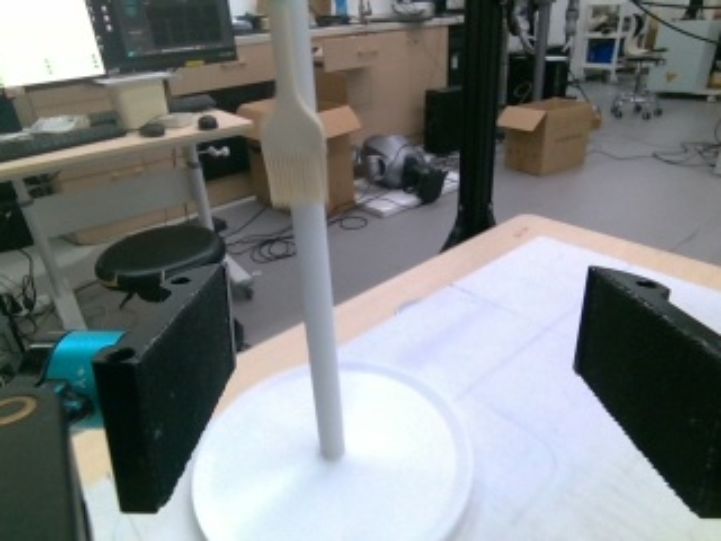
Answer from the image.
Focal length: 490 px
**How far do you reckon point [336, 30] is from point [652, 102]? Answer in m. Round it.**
About 2.9 meters apart.

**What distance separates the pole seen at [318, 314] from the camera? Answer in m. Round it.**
Maybe 0.3 meters.

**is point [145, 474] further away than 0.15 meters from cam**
No.

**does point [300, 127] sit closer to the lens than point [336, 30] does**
Yes.

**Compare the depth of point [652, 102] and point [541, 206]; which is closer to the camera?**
Should be point [541, 206].

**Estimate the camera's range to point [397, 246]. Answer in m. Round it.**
Approximately 2.1 meters.

